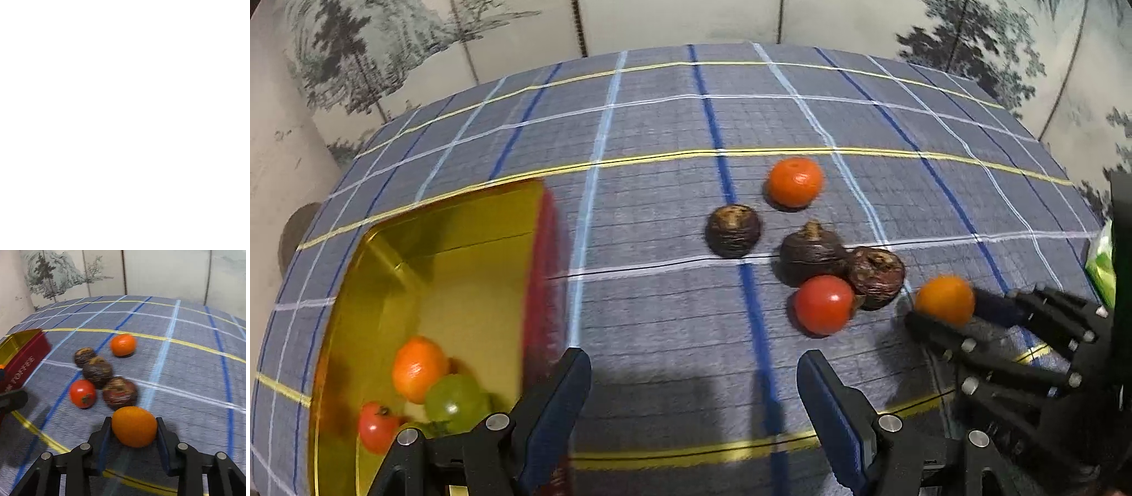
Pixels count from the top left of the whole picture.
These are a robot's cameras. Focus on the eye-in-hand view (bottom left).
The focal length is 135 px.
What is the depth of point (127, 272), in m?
0.596
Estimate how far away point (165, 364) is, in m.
0.184
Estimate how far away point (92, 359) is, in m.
0.151
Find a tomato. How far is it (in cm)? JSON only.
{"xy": [82, 393], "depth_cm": 12.9}
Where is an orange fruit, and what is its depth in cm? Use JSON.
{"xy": [134, 426], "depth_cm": 9.4}
